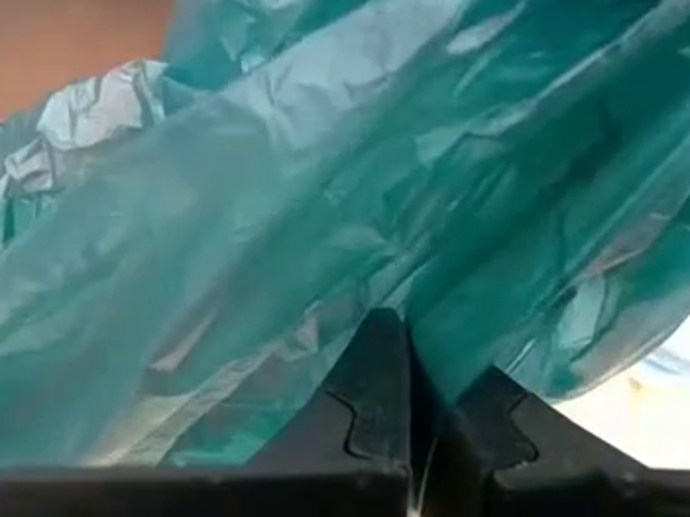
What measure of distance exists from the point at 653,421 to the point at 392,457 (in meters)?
0.509

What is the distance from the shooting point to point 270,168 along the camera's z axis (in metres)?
0.097

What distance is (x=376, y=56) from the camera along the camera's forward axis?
89 millimetres

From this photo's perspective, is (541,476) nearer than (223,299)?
Yes

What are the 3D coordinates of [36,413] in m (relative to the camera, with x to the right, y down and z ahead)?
(-0.058, 0.029, 0.121)

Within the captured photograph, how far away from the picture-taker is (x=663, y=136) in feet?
0.261

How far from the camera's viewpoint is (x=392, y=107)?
0.088 metres

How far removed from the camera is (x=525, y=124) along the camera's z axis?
0.272ft

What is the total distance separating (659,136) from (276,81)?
55 mm

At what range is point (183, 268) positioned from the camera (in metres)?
0.107

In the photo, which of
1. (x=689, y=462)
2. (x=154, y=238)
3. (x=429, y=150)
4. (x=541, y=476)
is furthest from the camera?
(x=689, y=462)

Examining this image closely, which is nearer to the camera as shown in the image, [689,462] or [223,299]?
[223,299]

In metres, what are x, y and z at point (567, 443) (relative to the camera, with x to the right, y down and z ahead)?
(0.022, 0.018, 0.063)

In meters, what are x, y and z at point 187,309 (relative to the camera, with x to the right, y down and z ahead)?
(-0.026, 0.008, 0.108)

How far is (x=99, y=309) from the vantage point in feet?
0.370

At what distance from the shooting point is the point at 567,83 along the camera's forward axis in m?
0.081

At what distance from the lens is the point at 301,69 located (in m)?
0.096

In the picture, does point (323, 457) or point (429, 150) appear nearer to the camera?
point (323, 457)

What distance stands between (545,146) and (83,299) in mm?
81

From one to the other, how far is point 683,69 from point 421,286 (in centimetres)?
4.4

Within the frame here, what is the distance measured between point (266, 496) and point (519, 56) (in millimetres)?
68

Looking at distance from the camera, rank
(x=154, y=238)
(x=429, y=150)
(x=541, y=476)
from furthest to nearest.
(x=154, y=238), (x=429, y=150), (x=541, y=476)
